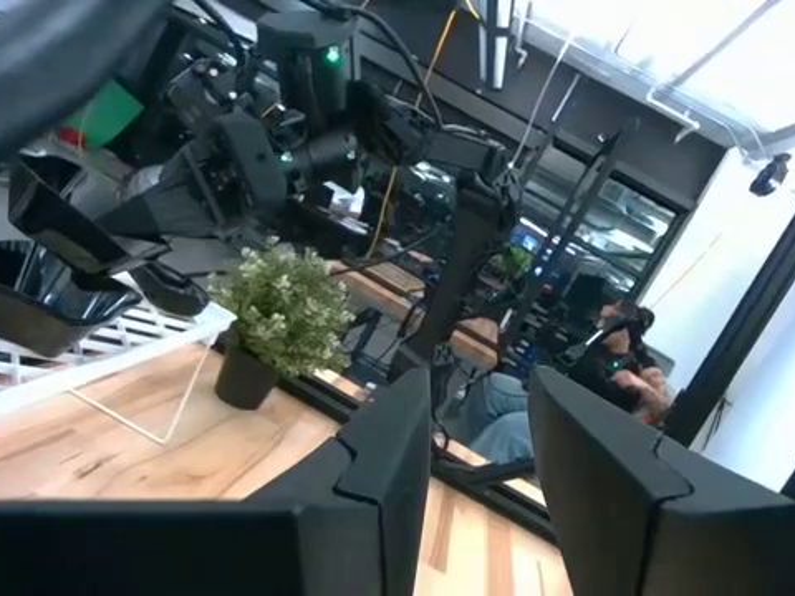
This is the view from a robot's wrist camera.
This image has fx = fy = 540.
<question>Where does the small black dish at <42, 303> sit laterally compared with the fingertips?</question>
<answer>left 24.7 cm</answer>
<question>How far must the jaws travel forward to reach the level of the small black dish at <42, 303>?</question>
<answer>around 20.3 cm</answer>
